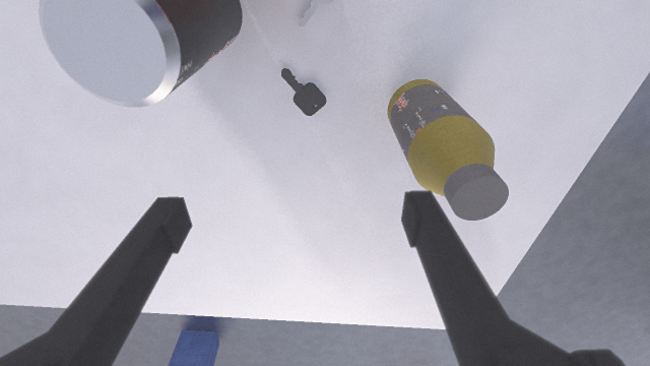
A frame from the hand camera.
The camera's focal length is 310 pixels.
(1) how far between the can near (136, 43) and the key near (305, 94)
Solution: 157 millimetres
(2) Tell me the distance from the camera to the can near (136, 43).
Solution: 123 millimetres
(3) Need depth of the spot at (396, 146) from the camera.
Solution: 301 millimetres
(4) distance camera the key near (305, 94)
Solution: 268 millimetres
(5) Please report the distance between the lens and the spot at (38, 248).
Solution: 372 millimetres
(6) farther from camera: the bottle near (447, 149) or the spot at (407, 344)?
Solution: The spot at (407, 344)
(7) What distance separates the spot at (84, 150) from the camera?
Solution: 299 millimetres
(8) Are the camera and the spot at (159, 66) separated by more than 70 millimetres?
Solution: Yes
